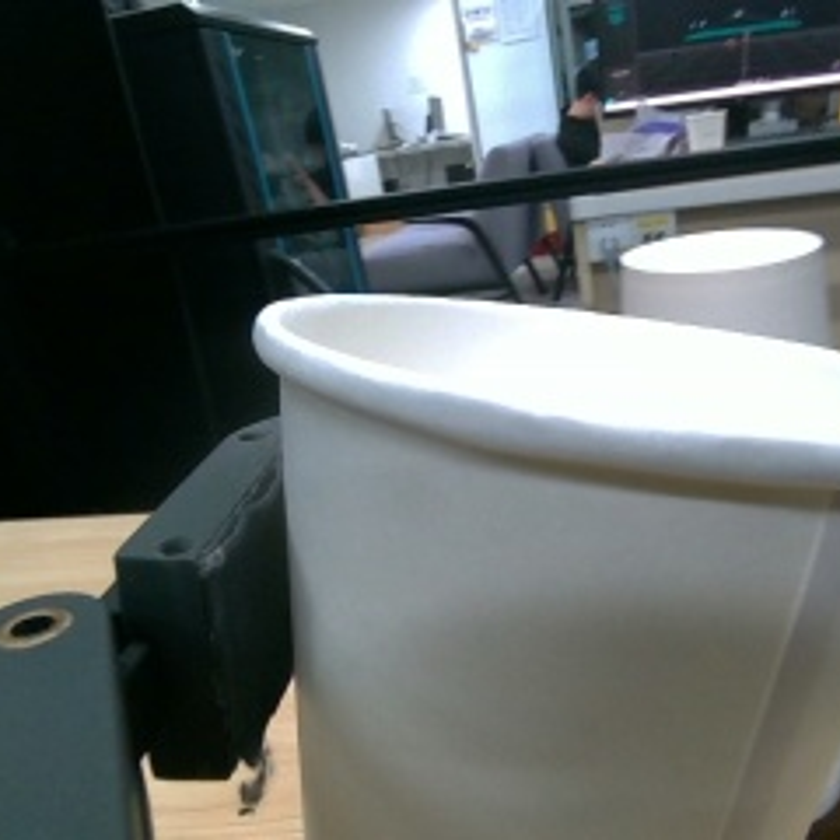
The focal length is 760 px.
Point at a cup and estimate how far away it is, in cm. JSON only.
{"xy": [740, 278], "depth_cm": 19.2}
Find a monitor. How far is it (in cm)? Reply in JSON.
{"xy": [687, 50], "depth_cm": 163.5}
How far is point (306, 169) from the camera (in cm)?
172.5
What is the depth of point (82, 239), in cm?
126.4
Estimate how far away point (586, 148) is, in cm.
323.0
